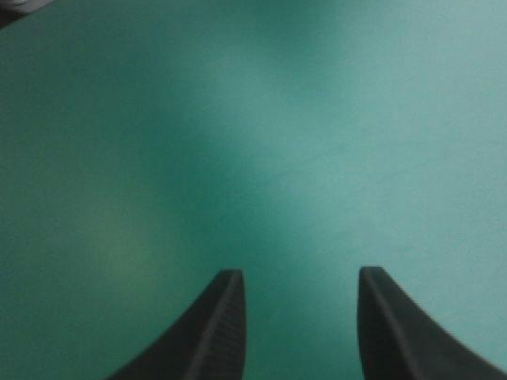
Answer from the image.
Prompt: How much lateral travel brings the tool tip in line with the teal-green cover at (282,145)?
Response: left: 0.5 in

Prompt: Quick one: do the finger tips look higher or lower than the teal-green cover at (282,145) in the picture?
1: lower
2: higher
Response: 1: lower

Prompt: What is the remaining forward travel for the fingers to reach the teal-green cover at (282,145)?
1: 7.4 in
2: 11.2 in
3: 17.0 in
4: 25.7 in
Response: 2: 11.2 in

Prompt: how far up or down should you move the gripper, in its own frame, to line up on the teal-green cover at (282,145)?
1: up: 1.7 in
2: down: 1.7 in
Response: 2: down: 1.7 in

